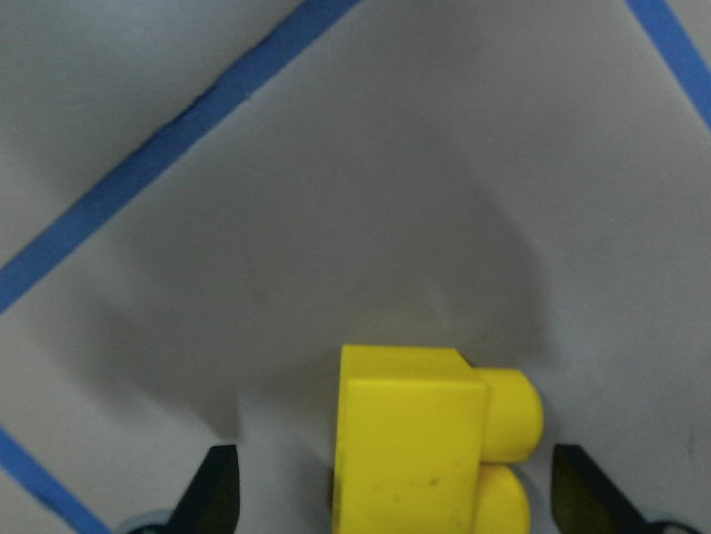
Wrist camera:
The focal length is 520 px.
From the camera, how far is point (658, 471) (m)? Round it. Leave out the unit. 0.17
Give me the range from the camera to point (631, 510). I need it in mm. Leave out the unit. 112
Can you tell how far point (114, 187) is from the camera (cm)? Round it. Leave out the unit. 15
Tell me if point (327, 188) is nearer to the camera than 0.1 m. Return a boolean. false
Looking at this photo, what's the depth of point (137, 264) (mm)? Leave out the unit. 151
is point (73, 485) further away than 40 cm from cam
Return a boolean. false
